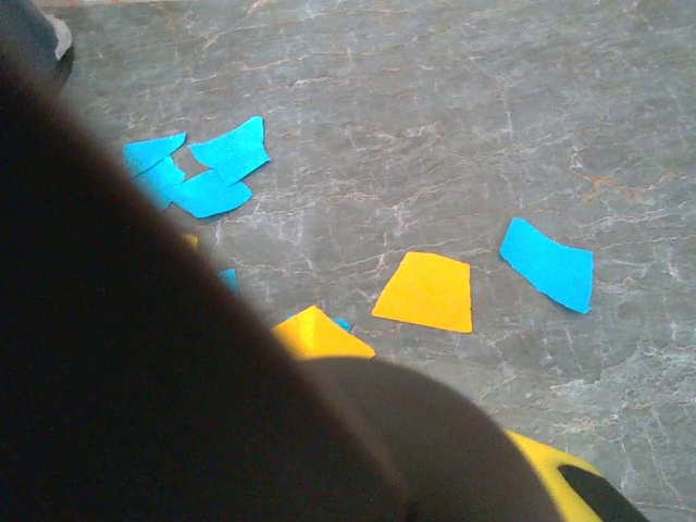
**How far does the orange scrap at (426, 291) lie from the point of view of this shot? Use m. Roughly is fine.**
about 0.30 m

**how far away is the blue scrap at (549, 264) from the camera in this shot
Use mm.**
about 292 mm

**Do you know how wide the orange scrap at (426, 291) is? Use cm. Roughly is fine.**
about 6 cm

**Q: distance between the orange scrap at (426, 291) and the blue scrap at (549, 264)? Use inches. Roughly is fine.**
about 3 in

